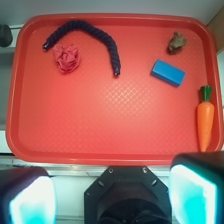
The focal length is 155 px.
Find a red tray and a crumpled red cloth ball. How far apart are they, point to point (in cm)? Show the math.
Red tray: at (112, 122), depth ≈ 30.0 cm
Crumpled red cloth ball: at (66, 57), depth ≈ 29.1 cm
Difference across the image ≈ 15.1 cm
Depth difference = 30.0 − 29.1 = 0.9 cm
Straight-line distance = √(difference across the image² + depth difference²) = √(15.1² + 0.9²) = 15.1 cm
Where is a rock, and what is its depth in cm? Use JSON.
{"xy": [176, 42], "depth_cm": 29.3}
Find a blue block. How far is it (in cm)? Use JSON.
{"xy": [168, 73], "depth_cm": 29.9}
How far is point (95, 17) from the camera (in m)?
0.317
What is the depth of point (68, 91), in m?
0.308
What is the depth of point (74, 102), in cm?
30.5
